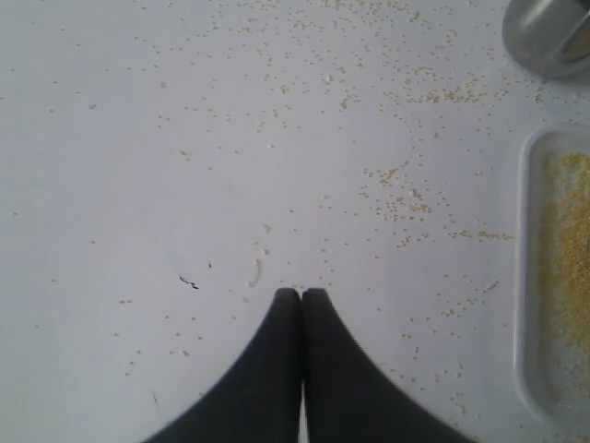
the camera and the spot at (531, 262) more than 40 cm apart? No
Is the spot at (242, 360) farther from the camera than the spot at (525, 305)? No
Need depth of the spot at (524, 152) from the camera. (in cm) 31.4 cm
